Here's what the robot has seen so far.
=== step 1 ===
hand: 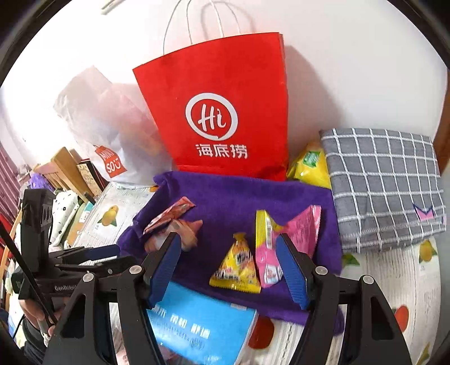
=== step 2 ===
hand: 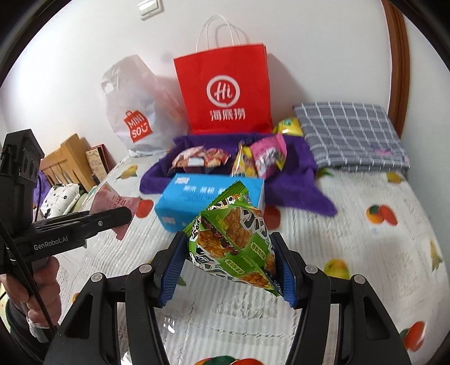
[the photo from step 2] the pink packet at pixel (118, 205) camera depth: 16 cm
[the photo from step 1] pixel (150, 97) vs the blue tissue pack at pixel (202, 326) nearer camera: The blue tissue pack at pixel (202, 326)
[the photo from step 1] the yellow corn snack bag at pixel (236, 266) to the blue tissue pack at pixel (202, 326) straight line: 9 cm
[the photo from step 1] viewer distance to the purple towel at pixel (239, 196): 32 cm
